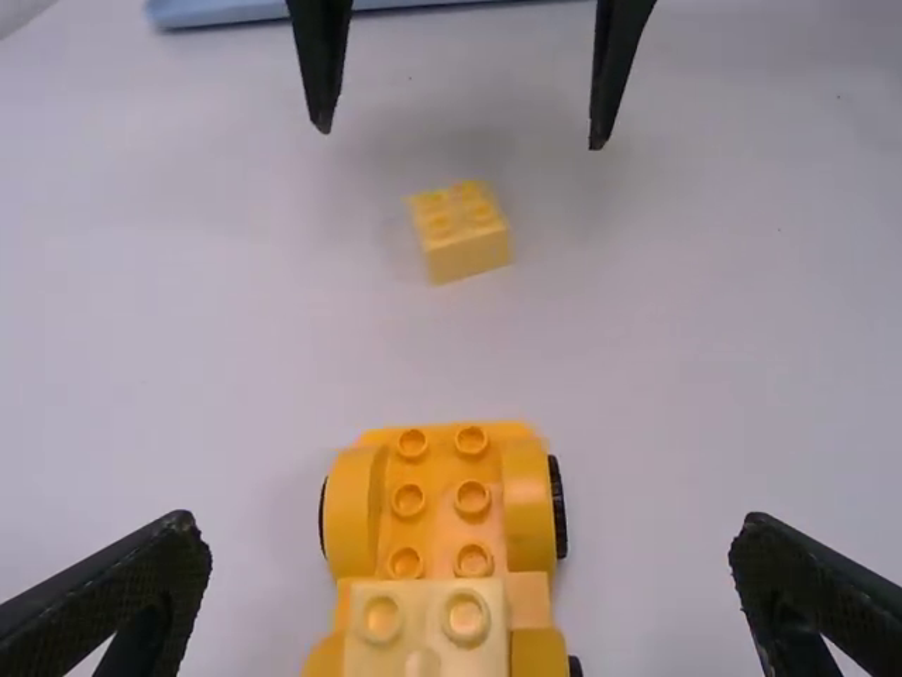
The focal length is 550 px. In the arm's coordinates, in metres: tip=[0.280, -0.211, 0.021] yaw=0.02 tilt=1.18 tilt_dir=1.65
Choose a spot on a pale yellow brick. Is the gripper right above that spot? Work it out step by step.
Pale yellow brick: pixel (426, 626)
Going straight down, the gripper lands at: (483, 583)
Error right in the picture ≈ -0.011 m
Error up in the picture ≈ -0.007 m
Picture right, in the arm's axes = (cos(yaw), sin(yaw)) = (cos(0.02), sin(0.02)) = (1.000, 0.020)
Picture up, in the arm's axes = (-sin(yaw), cos(yaw)) = (-0.020, 1.000)
Move = error right × picture right + error up × picture up = -0.011 × (1.000, 0.020) + (-0.007) × (-0.020, 1.000) = (-0.011, -0.007) m
Target = tip + move = (0.280, -0.211) + (-0.011, -0.007) = (0.269, -0.218) m
Length of the move = √((-0.011)² + (-0.007)²) = 0.013 m
Lined up (within 0.02 m)? 0.013 < 0.02, so yes
